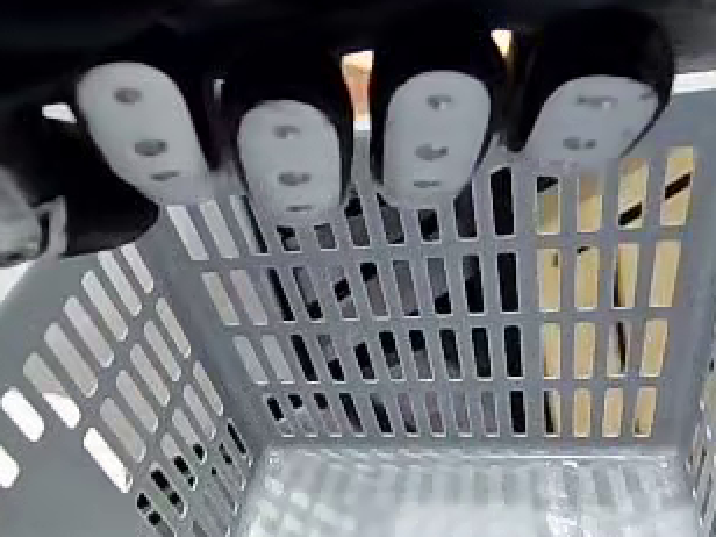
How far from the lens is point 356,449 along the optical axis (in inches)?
15.48

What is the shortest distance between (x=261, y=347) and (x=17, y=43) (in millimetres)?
298

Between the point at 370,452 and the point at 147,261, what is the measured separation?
16.6 centimetres

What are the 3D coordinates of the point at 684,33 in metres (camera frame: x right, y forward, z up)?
(0.035, 0.078, 0.026)

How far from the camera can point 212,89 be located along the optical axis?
8.2 cm

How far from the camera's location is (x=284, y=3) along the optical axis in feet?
0.239

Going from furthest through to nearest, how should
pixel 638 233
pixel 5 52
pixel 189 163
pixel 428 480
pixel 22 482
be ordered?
1. pixel 428 480
2. pixel 638 233
3. pixel 22 482
4. pixel 189 163
5. pixel 5 52

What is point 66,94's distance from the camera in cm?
7.3

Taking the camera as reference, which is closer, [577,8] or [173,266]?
[577,8]

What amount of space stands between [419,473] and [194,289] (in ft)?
0.500

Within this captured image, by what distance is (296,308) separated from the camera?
32.4cm

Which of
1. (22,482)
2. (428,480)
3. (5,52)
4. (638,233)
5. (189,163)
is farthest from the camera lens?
(428,480)

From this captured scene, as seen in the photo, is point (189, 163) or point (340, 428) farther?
point (340, 428)

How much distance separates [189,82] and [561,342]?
0.281 m

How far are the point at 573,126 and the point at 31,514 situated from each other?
217 mm

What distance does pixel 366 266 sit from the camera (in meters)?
0.338

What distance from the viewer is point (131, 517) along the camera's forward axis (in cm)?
28.3

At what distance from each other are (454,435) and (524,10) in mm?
319

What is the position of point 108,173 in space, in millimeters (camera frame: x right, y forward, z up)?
(-34, 92, 13)

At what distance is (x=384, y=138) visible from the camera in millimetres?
83

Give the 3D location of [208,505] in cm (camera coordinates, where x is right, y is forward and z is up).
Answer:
(-7.4, 34.8, -11.6)

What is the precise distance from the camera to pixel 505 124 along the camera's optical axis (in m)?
0.090

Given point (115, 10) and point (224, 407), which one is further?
point (224, 407)
